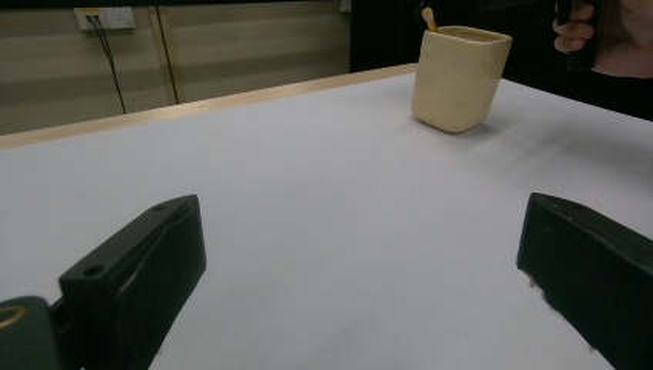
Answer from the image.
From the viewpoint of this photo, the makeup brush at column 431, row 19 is 38 cm away.
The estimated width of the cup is 10 cm.
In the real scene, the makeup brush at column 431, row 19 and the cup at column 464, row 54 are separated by 6 cm, point to point.
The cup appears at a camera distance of 36 cm.
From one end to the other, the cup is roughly 14 cm.
